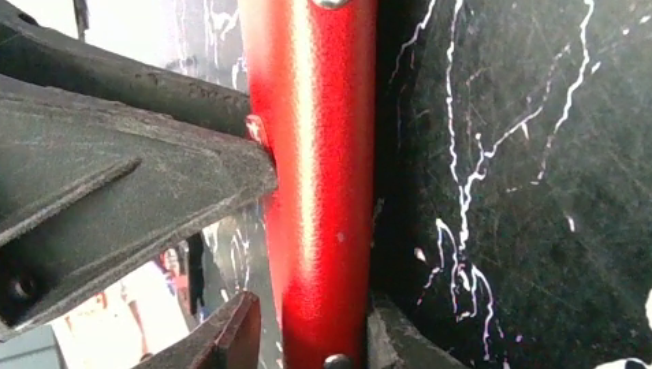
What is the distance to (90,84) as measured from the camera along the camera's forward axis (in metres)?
0.173

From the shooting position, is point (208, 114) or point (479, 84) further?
point (208, 114)

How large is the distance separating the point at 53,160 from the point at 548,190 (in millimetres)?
113

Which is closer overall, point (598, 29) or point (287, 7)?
point (598, 29)

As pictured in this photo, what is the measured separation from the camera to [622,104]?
0.079 meters

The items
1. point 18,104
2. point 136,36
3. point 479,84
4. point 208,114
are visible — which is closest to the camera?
point 479,84

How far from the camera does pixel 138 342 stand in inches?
30.36

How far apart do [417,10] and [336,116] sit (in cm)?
2.6

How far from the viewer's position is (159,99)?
174 millimetres

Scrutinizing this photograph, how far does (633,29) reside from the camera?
0.249ft

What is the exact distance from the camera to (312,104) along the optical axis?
0.370 feet

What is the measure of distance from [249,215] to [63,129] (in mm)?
104

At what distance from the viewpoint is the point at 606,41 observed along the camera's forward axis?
80mm

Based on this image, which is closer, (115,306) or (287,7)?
(287,7)

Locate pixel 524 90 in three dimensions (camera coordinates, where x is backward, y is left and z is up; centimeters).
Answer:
(-9.5, -3.1, 1.5)

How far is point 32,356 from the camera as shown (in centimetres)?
244.8

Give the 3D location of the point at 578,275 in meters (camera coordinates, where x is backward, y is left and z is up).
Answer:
(-0.090, -0.039, -0.014)

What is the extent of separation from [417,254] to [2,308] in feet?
0.345

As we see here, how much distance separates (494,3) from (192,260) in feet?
0.930

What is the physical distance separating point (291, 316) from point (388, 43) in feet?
0.205

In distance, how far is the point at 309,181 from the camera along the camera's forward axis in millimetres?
118

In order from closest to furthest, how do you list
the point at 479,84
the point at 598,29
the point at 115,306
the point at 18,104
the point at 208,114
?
the point at 598,29 → the point at 479,84 → the point at 18,104 → the point at 208,114 → the point at 115,306

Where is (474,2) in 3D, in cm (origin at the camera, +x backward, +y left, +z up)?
(-10.2, -2.5, 3.0)
